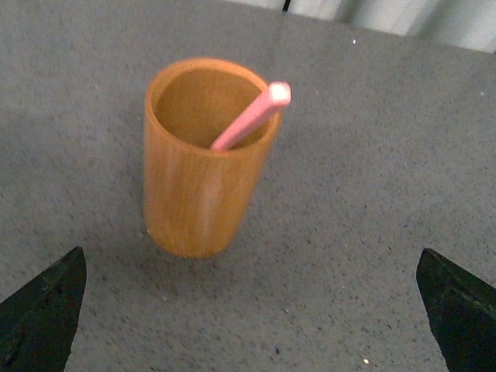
Width-wise, the cup near 198,188 comes in at 69mm.
In real life, the cup near 198,188 is about 142mm long.
